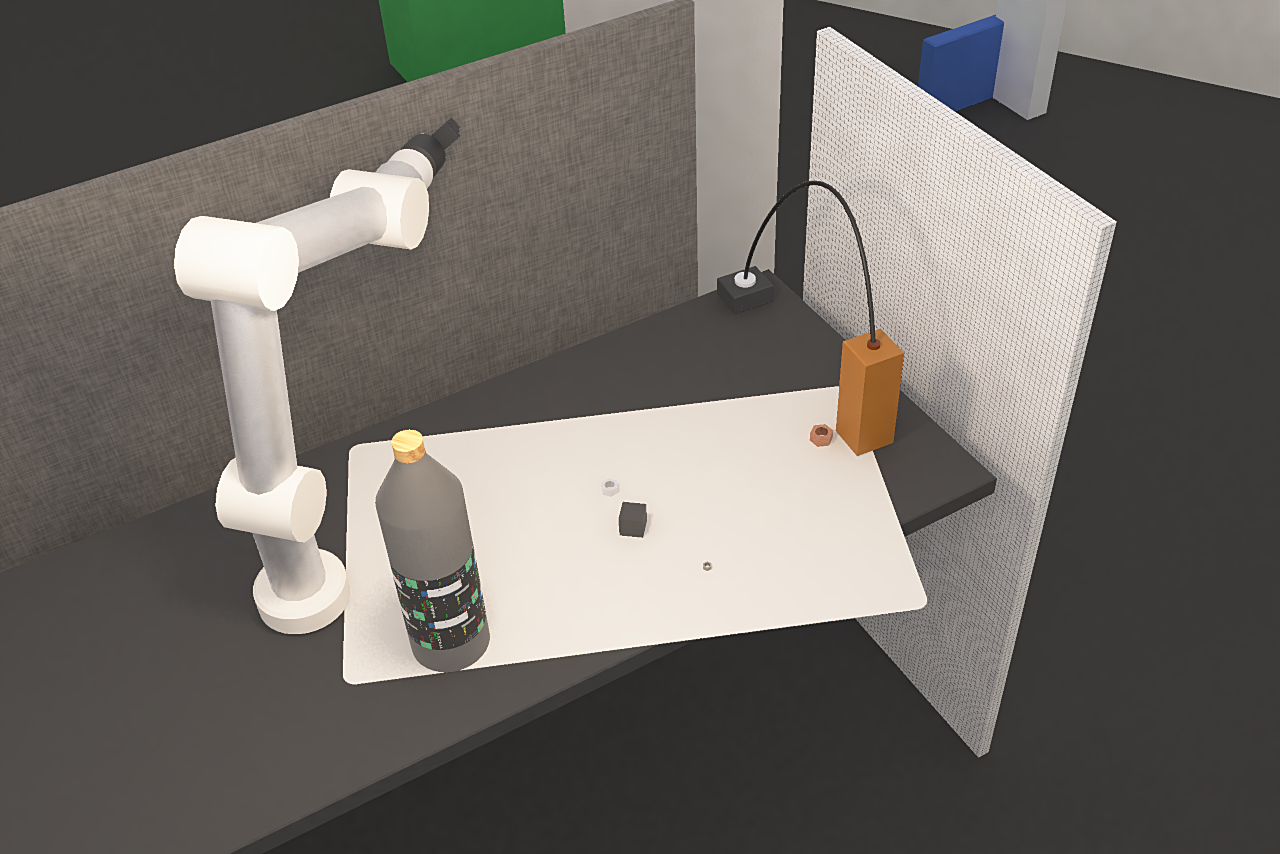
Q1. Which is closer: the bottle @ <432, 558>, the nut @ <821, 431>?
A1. The bottle is closer to the camera.

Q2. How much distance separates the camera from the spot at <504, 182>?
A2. Approximately 1.9 m.

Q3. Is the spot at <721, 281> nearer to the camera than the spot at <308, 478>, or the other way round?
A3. The spot at <308, 478> is in front.

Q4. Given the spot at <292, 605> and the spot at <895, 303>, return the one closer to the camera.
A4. Looks like the spot at <292, 605>.

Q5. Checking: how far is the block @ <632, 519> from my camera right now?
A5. I'd estimate 1.6 m.

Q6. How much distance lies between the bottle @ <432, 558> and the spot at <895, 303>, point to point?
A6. About 0.8 m apart.

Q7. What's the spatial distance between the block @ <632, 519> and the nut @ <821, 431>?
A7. Best guess: 0.3 m.

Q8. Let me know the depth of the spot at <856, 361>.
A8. Estimated at 1.6 m.

